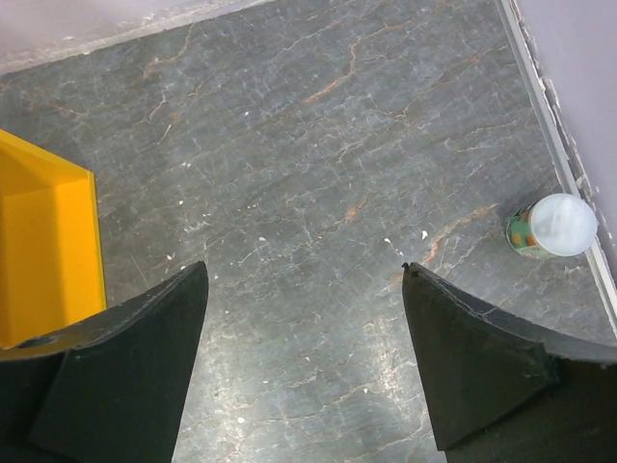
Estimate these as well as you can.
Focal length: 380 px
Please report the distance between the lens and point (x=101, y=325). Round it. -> 3 inches
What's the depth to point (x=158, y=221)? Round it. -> 20 inches
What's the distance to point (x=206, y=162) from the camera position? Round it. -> 20 inches
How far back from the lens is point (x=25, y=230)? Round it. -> 20 inches
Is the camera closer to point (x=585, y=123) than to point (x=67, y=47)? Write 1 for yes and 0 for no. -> 1
